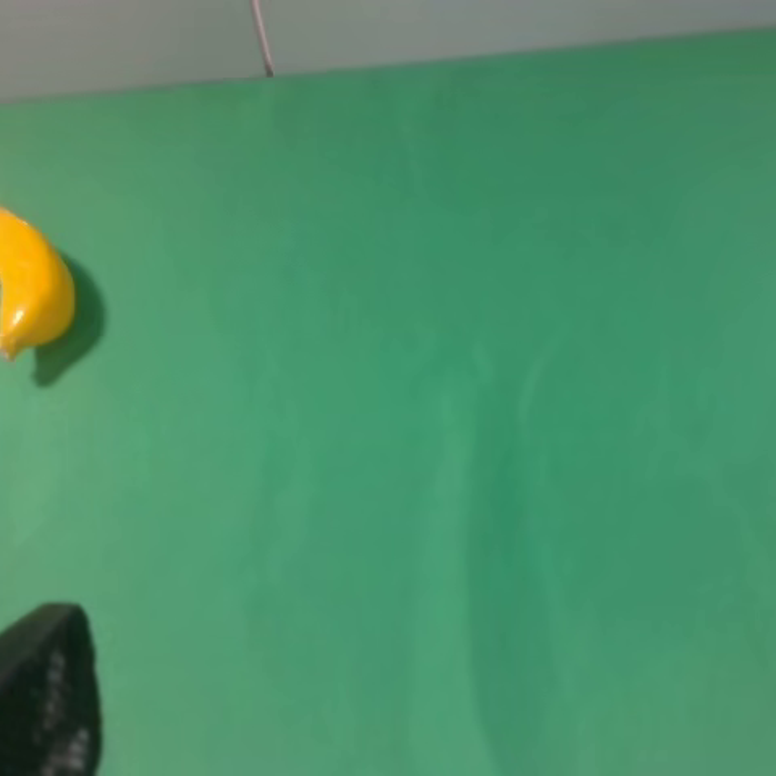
Relative to my fingers, the banana at x=0, y=275 is on my left.
From where the picture was taken, the banana at x=0, y=275 is about forty-eight centimetres away.
